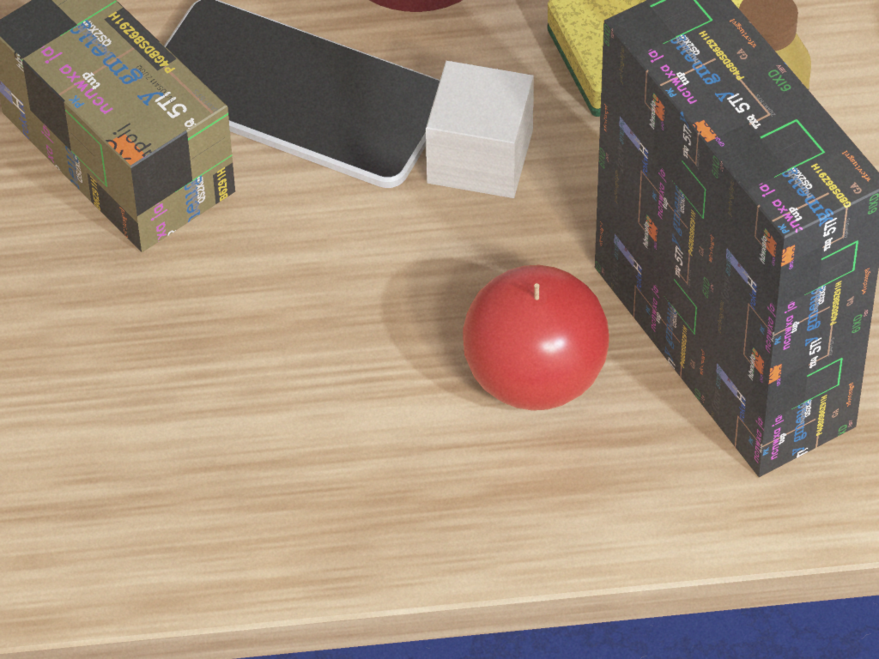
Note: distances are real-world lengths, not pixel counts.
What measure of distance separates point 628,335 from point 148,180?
25.9cm

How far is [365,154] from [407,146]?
0.023 meters

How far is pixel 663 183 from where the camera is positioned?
1.775m

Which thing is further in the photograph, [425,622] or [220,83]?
[220,83]

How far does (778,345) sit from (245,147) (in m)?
0.359

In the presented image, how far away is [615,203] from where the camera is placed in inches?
72.64

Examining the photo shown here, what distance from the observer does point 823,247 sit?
169.9cm

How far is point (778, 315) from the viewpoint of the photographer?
172.3 cm

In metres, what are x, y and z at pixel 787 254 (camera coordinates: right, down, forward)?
(0.160, -0.035, 1.686)

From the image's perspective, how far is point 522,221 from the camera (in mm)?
1931

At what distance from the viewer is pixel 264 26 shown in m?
2.002

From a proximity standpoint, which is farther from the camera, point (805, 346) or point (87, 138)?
point (87, 138)

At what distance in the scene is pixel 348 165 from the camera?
6.380 feet

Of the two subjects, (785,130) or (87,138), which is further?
(87,138)

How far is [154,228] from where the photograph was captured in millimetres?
1914

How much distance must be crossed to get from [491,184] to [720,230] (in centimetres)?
22.6

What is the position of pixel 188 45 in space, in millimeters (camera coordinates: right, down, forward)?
(-137, -154, 1994)
